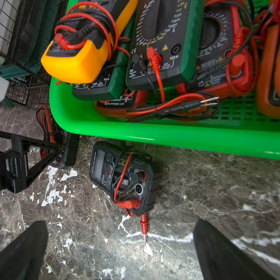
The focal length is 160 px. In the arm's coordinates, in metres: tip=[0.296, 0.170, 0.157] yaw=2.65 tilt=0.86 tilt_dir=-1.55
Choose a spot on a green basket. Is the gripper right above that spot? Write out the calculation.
Green basket: pixel (188, 138)
Going straight down, the gripper lands at: (172, 204)
Offset right in the image: about 0.039 m
Offset up in the image: about 0.059 m
Image right, in the arm's axes = (cos(yaw), sin(yaw)) = (cos(2.65), sin(2.65)) = (-0.882, 0.472)
Image up, in the arm's axes = (-sin(yaw), cos(yaw)) = (-0.472, -0.882)
Move = offset right * image right + offset up * image up = 0.039 * (-0.882, 0.472) + 0.059 * (-0.472, -0.882) = (-0.062, -0.034) m
Goal = tip + move = (0.296, 0.170) + (-0.062, -0.034) = (0.234, 0.136) m
Distance to move = sqrt((-0.062)^2 + (-0.034)^2) = 0.071 m
Lined up (within 0.02 m)? 0.071 >= 0.02, so no
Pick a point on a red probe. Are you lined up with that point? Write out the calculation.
Red probe: pixel (144, 224)
Going straight down, the gripper lands at: (172, 204)
Offset right in the image: about -0.038 m
Offset up in the image: about -0.026 m
Image right, in the arm's axes = (cos(yaw), sin(yaw)) = (cos(2.65), sin(2.65)) = (-0.882, 0.472)
Image up, in the arm's axes = (-sin(yaw), cos(yaw)) = (-0.472, -0.882)
Move = offset right * image right + offset up * image up = -0.038 * (-0.882, 0.472) + (-0.026) * (-0.472, -0.882) = (0.046, 0.005) m
Goal = tip + move = (0.296, 0.170) + (0.046, 0.005) = (0.342, 0.175) m
Distance to move = sqrt(0.046^2 + 0.005^2) = 0.046 m
Lined up (within 0.02 m)? 0.046 >= 0.02, so no
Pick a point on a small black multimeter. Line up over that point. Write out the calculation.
Small black multimeter: pixel (123, 174)
Going straight down, the gripper lands at: (172, 204)
Offset right in the image: about -0.044 m
Offset up in the image: about 0.036 m
Image right, in the arm's axes = (cos(yaw), sin(yaw)) = (cos(2.65), sin(2.65)) = (-0.882, 0.472)
Image up, in the arm's axes = (-sin(yaw), cos(yaw)) = (-0.472, -0.882)
Move = offset right * image right + offset up * image up = -0.044 * (-0.882, 0.472) + 0.036 * (-0.472, -0.882) = (0.022, -0.053) m
Goal = tip + move = (0.296, 0.170) + (0.022, -0.053) = (0.318, 0.117) m
Distance to move = sqrt(0.022^2 + (-0.053)^2) = 0.057 m
Lined up already (within 0.02 m)? 0.057 >= 0.02, so no
